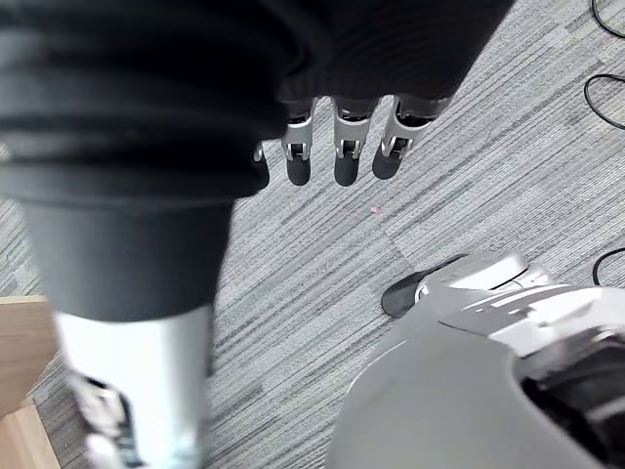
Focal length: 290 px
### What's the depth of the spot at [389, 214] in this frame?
approx. 23.5 in

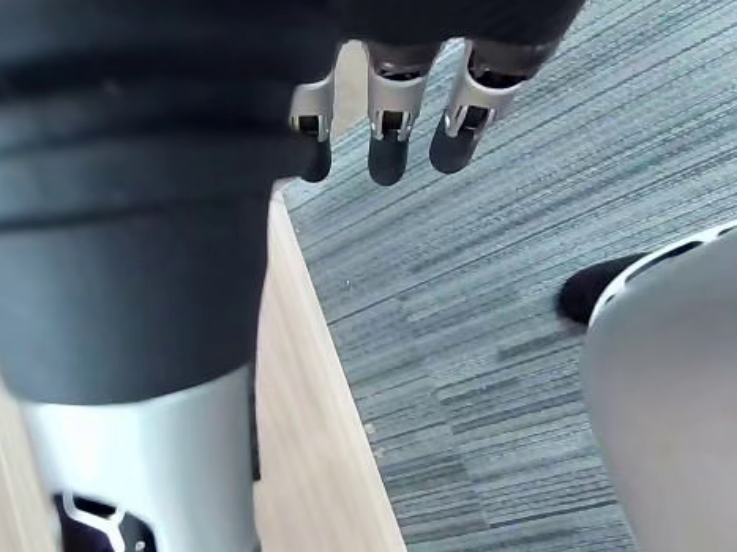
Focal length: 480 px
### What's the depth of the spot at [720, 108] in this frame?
approx. 20.8 in

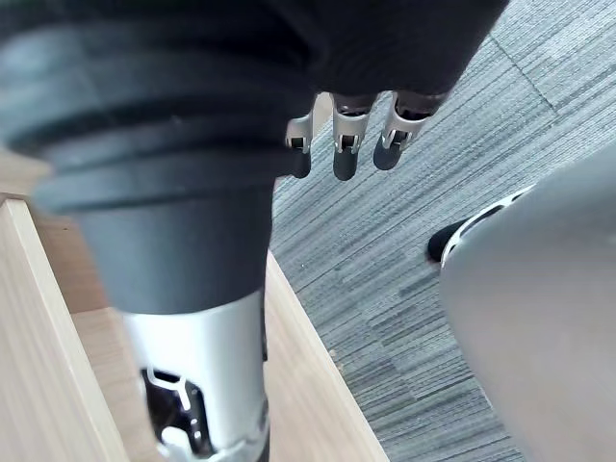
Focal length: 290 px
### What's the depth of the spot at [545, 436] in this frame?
approx. 5.3 in

